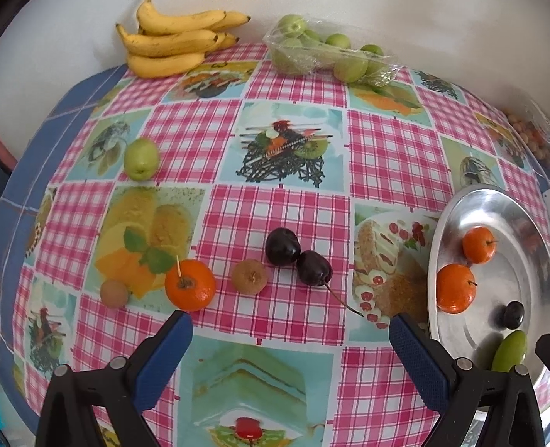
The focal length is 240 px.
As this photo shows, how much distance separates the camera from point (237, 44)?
0.350 m

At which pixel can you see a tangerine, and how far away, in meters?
[190, 286], 0.145 meters

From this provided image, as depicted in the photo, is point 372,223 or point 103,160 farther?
point 103,160

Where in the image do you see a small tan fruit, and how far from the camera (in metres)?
(114, 293), 0.154 metres

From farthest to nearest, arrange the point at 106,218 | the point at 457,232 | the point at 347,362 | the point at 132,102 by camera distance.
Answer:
the point at 132,102 > the point at 106,218 > the point at 457,232 > the point at 347,362

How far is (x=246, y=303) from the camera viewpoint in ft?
0.554

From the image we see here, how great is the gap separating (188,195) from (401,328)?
0.198 m

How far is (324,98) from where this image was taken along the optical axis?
0.259m

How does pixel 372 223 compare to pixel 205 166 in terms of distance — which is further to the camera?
pixel 205 166

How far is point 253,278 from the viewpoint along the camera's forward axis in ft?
0.509

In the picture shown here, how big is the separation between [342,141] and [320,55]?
0.125 metres

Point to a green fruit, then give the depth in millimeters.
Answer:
[141,159], 195 millimeters

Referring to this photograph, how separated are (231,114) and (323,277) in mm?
208

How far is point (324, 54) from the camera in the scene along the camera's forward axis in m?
0.235

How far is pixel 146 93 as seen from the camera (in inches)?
11.61

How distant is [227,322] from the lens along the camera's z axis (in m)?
0.163

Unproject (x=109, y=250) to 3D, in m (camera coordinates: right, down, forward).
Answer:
(-0.162, 0.022, 0.191)

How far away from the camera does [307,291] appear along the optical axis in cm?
17.2

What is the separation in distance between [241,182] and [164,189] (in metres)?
0.078

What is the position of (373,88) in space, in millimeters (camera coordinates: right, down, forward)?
(135, -194, 277)

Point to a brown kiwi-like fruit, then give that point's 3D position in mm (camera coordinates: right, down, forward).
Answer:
(249,277), at (-17, 36, 155)

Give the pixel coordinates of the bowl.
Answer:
(547, 280)
